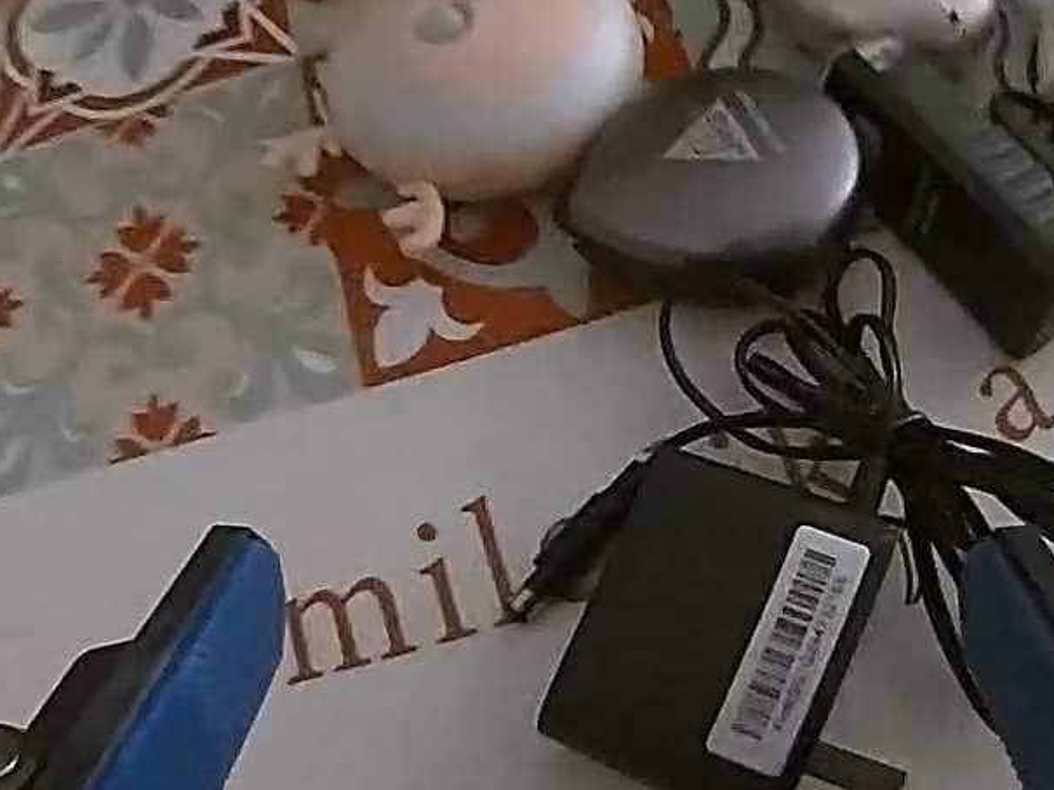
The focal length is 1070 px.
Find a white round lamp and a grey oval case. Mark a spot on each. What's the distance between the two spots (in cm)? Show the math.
White round lamp: at (487, 80), depth ~ 21.7 cm
Grey oval case: at (713, 185), depth ~ 20.3 cm
Difference in the image plane ~ 5.0 cm
Depth difference = 21.7 - 20.3 = 1.4 cm
Distance = sqrt(difference in the image plane**2 + depth difference**2) = sqrt(5.0**2 + 1.4**2) = 5.2 cm
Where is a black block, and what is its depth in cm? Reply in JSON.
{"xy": [983, 194], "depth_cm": 19.9}
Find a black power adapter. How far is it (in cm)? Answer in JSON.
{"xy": [722, 681], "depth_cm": 15.1}
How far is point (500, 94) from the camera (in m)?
0.216
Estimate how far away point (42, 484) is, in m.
0.204
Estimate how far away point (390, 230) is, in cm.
23.5
